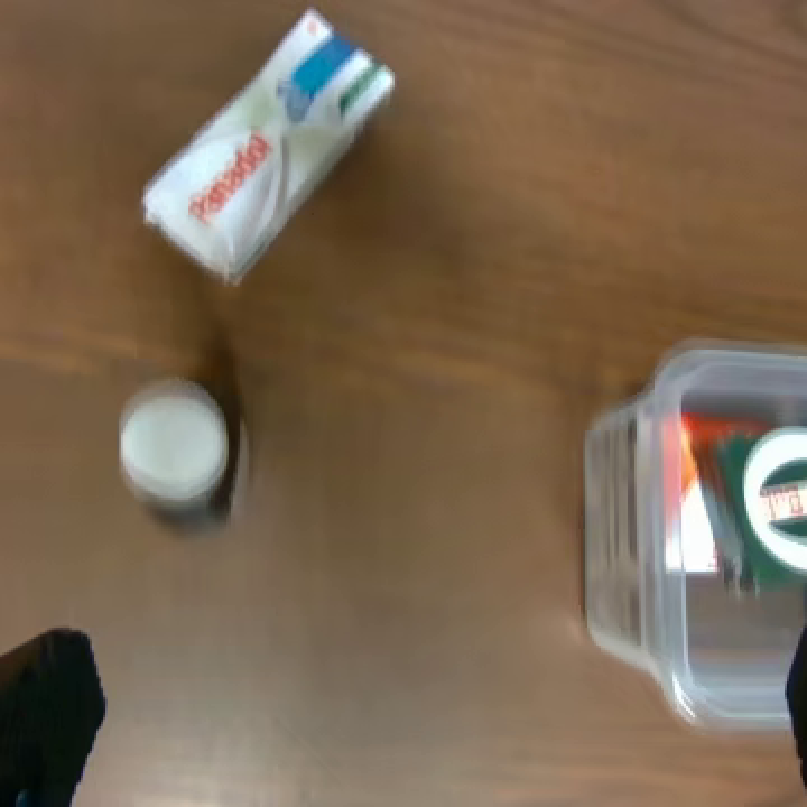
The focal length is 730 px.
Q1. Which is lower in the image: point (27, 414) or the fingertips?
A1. The fingertips.

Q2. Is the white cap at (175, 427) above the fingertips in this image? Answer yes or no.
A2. Yes.

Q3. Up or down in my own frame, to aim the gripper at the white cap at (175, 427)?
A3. down

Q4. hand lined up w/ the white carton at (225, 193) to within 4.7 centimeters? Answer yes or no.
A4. No.

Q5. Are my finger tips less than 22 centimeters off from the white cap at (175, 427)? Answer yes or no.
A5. Yes.

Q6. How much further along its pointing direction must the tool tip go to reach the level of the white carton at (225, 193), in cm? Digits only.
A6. 25.7

